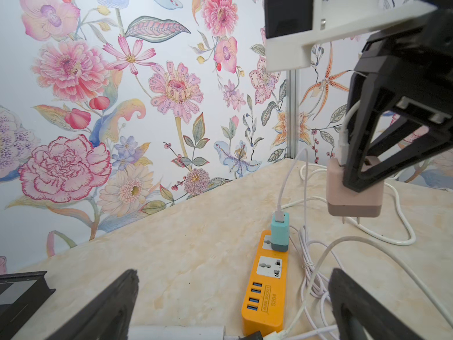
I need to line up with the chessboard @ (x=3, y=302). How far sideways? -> Just about 31.4 cm left.
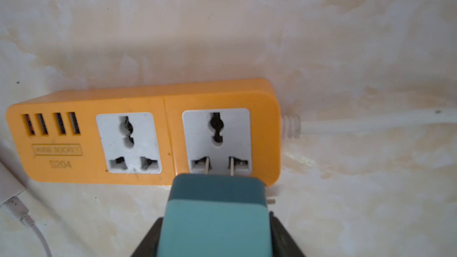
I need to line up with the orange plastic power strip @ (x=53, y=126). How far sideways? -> Just about 9.1 cm left.
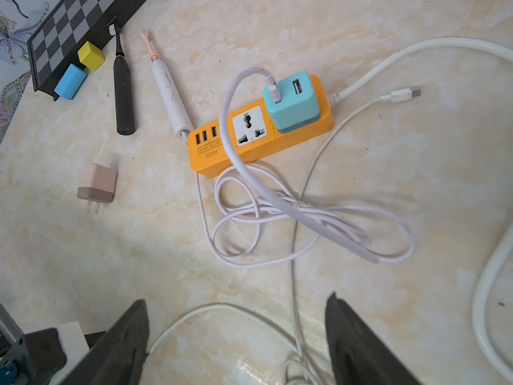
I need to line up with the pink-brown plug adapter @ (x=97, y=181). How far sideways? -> Just about 19.6 cm left.
